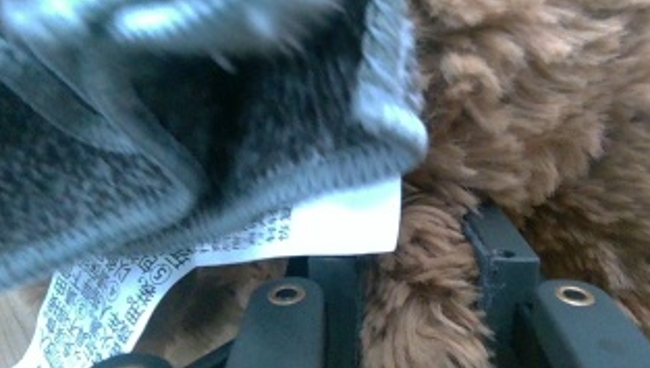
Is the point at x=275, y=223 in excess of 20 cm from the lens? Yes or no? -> no
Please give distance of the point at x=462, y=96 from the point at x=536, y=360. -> 4.9 cm
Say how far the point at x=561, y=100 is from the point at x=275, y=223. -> 6.2 cm
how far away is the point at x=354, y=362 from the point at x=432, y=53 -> 5.9 cm
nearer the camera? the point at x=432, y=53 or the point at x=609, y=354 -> the point at x=609, y=354
